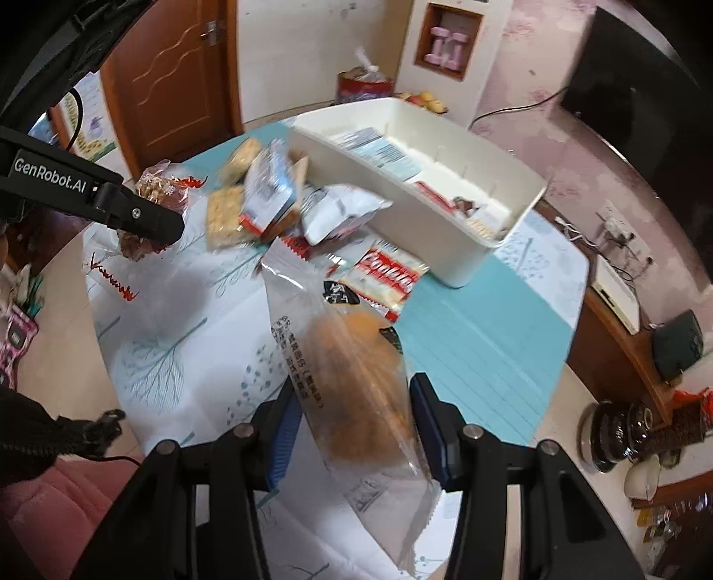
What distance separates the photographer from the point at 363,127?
397 millimetres

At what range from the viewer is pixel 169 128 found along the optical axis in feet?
4.172

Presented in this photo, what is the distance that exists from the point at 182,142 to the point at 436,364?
7.277 ft

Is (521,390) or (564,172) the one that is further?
(564,172)

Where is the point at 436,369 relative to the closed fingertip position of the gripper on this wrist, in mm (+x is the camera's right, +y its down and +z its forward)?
(71, 21, 109)

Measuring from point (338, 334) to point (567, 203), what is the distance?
1363 mm

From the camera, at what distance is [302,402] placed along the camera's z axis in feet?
0.328

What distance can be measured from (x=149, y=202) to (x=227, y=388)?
6.48 inches

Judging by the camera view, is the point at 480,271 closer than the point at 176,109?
Yes

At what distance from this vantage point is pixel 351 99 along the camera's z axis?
2.811ft

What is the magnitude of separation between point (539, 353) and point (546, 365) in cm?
1.7

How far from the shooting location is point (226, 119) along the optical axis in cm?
154.3

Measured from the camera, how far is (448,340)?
254 mm

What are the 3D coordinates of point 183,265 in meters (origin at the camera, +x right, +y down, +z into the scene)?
(-0.198, -0.047, 0.263)

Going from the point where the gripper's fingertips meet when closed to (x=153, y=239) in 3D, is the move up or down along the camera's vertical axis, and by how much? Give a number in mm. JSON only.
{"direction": "up", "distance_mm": 71}

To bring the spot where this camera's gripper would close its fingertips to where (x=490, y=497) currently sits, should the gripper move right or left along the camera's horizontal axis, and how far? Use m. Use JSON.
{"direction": "right", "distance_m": 0.030}

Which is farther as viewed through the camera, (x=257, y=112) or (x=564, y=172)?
(x=257, y=112)

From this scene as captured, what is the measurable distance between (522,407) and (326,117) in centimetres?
44.7

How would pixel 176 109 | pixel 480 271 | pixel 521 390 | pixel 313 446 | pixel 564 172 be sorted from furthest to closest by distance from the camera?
pixel 176 109
pixel 564 172
pixel 480 271
pixel 521 390
pixel 313 446

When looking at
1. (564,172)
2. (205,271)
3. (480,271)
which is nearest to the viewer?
(205,271)

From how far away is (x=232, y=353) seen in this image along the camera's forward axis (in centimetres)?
22.3

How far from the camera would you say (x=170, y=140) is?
4.425 feet

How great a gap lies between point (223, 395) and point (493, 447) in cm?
21.0

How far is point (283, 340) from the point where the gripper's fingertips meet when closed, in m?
0.044

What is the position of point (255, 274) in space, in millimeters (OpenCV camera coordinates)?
(-105, -34, 266)

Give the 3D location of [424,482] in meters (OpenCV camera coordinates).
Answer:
(0.024, 0.062, 0.080)

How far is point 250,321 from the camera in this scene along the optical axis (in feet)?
0.790
